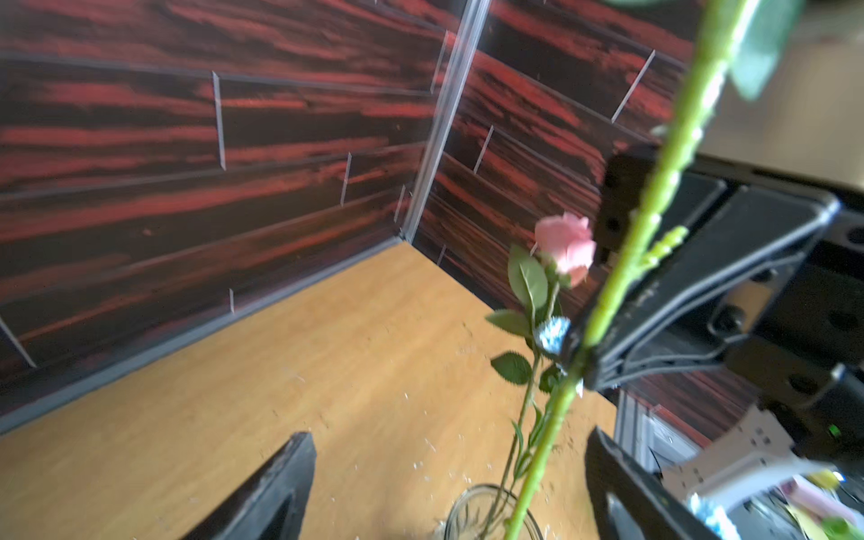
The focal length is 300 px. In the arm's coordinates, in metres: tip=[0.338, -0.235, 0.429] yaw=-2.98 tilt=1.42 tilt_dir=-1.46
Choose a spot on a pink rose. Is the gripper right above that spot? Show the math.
Pink rose: pixel (566, 252)
Spot straight below the gripper: below the picture
Gap right in the picture ≈ 0.115 m
Gap up in the picture ≈ 0.175 m
Picture right, in the arm's axes = (cos(yaw), sin(yaw)) = (cos(-2.98), sin(-2.98)) = (-0.987, -0.161)
Picture up, in the arm's axes = (-sin(yaw), cos(yaw)) = (0.161, -0.987)
Move = gap right * picture right + gap up * picture up = 0.115 * (-0.987, -0.161) + 0.175 * (0.161, -0.987) = (-0.085, -0.191) m
New position = tip + move = (0.338, -0.235) + (-0.085, -0.191) = (0.253, -0.426) m
Length of the move = sqrt((-0.085)^2 + (-0.191)^2) = 0.209 m
Lined up (within 0.02 m)? 0.209 >= 0.02, so no
